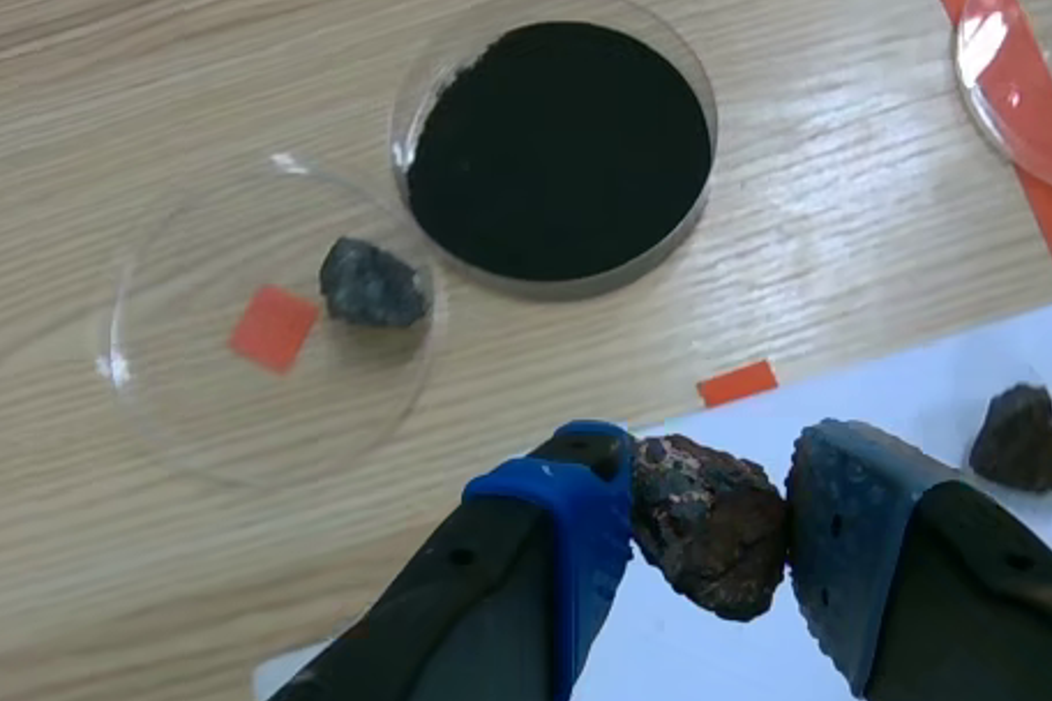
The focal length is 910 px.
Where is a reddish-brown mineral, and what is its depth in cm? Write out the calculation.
Position in the image: (709, 526)
Edge pixels: (709, 448), (709, 609)
Apparent span = 609 - 448 = 161 px
Actual span: about 2.7 cm
Depth = focal length * actual span / apparent span = 910 * 2.7 / 161 = 15.3 cm
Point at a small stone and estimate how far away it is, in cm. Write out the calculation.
Position in the image: (370, 284)
Edge pixels: (322, 269), (429, 312)
Apparent span = sqrt((429 - 322)^2 + (312 - 269)^2) = 115 px
Actual span: about 2.9 cm
Depth = focal length * actual span / apparent span = 910 * 2.9 / 115 = 22.9 cm
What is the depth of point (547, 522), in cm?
11.7
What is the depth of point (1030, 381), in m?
0.237
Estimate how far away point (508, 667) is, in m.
0.108
